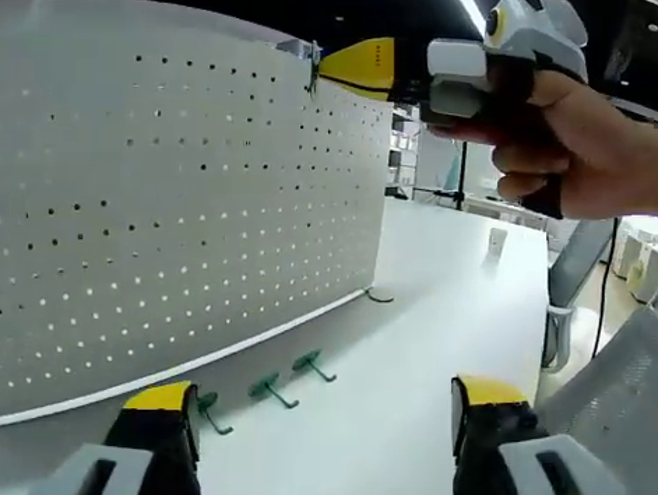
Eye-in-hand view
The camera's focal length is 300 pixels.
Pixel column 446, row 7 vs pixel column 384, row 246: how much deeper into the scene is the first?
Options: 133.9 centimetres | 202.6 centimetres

133.9 centimetres

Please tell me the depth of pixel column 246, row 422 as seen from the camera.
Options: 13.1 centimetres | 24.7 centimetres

24.7 centimetres

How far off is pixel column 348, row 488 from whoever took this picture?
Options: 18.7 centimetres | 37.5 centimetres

18.7 centimetres

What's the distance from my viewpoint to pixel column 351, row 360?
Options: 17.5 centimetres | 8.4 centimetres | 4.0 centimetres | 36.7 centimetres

36.7 centimetres

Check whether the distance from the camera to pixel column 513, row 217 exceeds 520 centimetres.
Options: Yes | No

No

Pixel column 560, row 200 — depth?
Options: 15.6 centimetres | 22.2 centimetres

15.6 centimetres

